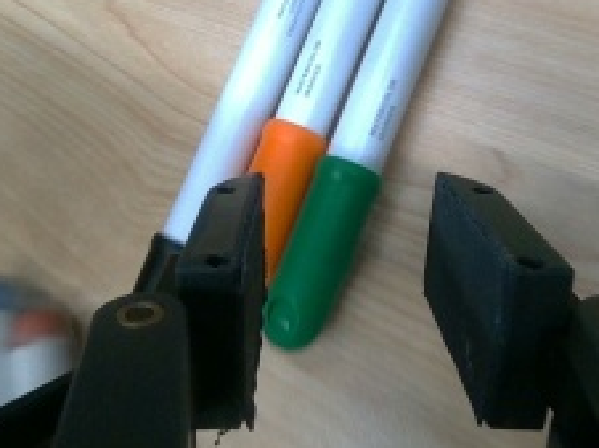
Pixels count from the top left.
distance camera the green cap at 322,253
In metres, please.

0.14

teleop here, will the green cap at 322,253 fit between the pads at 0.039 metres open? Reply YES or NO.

YES

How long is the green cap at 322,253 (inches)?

2

